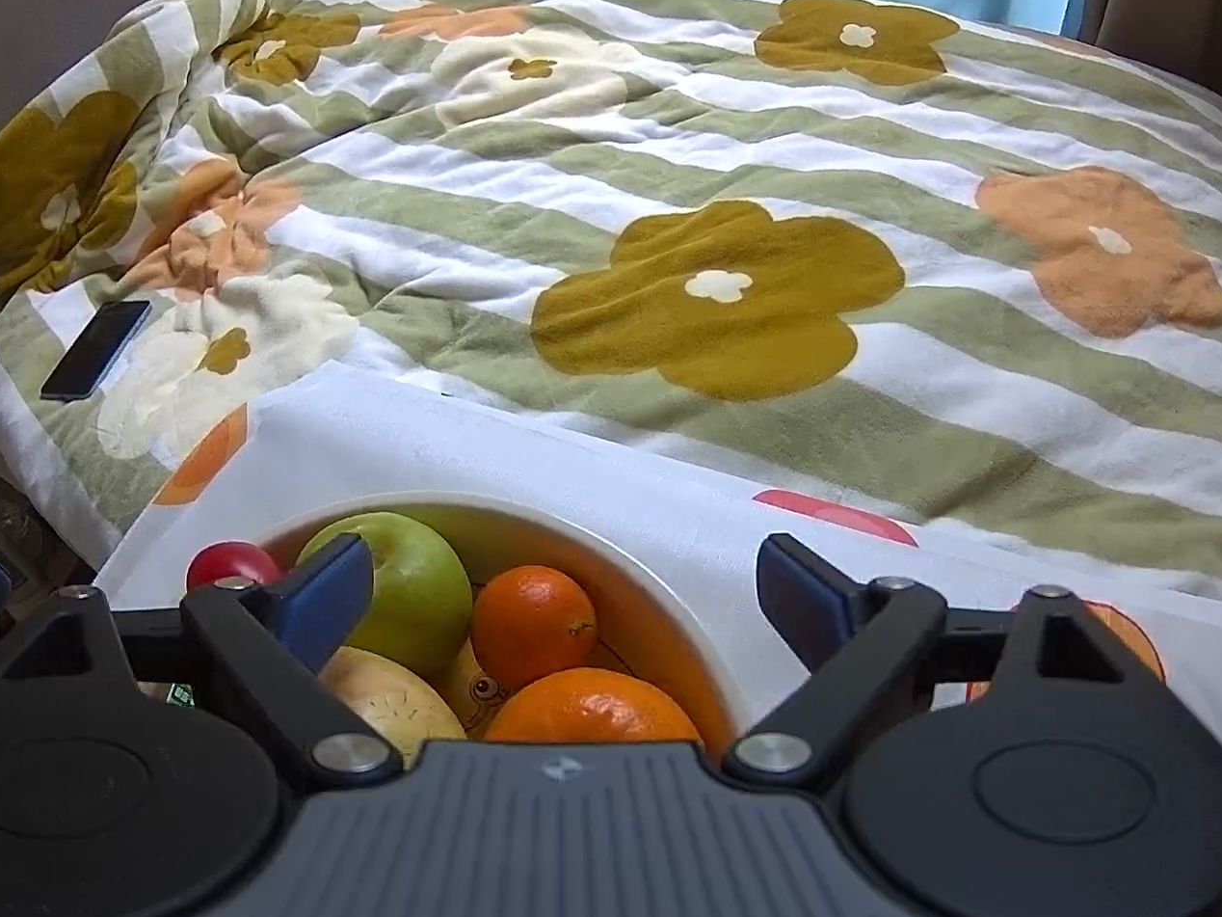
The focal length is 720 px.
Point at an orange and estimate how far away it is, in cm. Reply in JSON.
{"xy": [536, 623], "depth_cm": 18.5}
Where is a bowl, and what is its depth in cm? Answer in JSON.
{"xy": [648, 635], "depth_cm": 18.8}
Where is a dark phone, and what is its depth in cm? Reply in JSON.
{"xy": [113, 327], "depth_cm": 68.4}
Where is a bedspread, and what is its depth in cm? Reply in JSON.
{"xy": [916, 266], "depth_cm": 55.4}
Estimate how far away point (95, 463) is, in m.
0.543
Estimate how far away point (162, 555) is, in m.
0.254
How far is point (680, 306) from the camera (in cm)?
56.5
